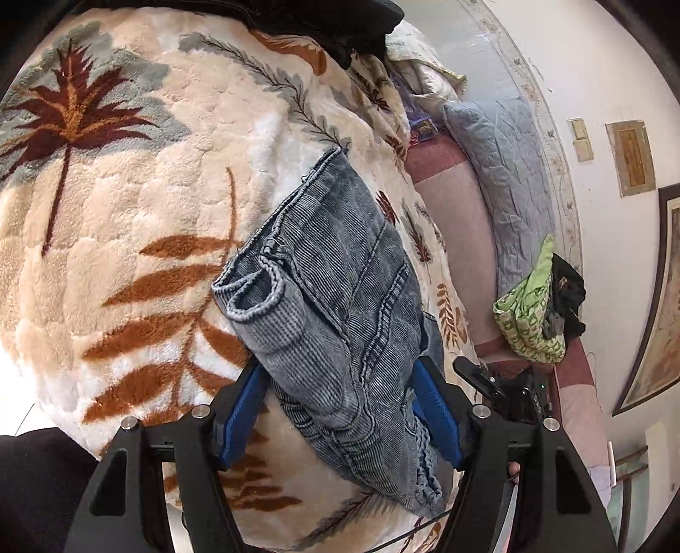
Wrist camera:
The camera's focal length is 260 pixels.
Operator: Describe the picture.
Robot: Two black grippers with blue pads reach toward folded grey-blue jeans on a cream blanket with a leaf pattern, with a grey pillow and a green patterned cloth in the background.
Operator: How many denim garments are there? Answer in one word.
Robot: One
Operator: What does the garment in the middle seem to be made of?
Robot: Grey-blue denim
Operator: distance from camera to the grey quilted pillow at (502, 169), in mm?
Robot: 543 mm
